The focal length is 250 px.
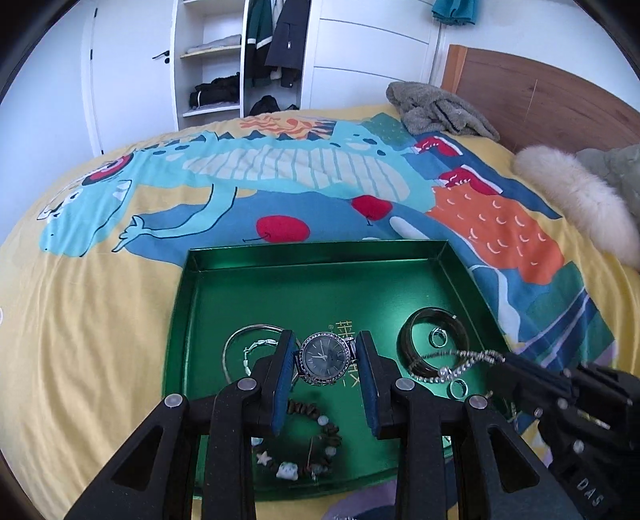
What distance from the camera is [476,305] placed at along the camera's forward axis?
0.234 m

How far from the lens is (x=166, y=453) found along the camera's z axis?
41 mm

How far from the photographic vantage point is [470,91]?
0.744m

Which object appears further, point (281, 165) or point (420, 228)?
point (281, 165)

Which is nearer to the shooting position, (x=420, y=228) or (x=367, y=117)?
(x=420, y=228)

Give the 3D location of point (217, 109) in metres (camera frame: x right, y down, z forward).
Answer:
(-0.612, -0.919, 1.069)

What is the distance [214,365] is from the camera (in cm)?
18.2

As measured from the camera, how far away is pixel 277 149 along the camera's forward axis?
1.633 ft

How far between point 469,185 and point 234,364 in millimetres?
490

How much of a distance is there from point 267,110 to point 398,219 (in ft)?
4.531

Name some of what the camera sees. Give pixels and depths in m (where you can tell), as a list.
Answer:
- white furry cushion (576,200)
- open wardrobe (240,59)
- wooden headboard (541,96)
- grey garment (436,109): 0.528 m
- silver watch (323,359): 0.108 m
- dark bangle (433,335)

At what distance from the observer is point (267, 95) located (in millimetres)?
1222

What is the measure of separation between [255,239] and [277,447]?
8.78 inches

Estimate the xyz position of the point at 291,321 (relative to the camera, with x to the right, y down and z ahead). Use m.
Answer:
(-0.031, 0.044, 0.221)

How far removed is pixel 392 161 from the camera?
507 mm

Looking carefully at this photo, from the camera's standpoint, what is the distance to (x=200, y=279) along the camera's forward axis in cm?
23.6

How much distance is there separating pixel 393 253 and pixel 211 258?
0.201 metres

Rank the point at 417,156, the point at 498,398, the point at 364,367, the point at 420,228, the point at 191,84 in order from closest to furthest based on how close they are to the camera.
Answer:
the point at 364,367 → the point at 498,398 → the point at 420,228 → the point at 417,156 → the point at 191,84
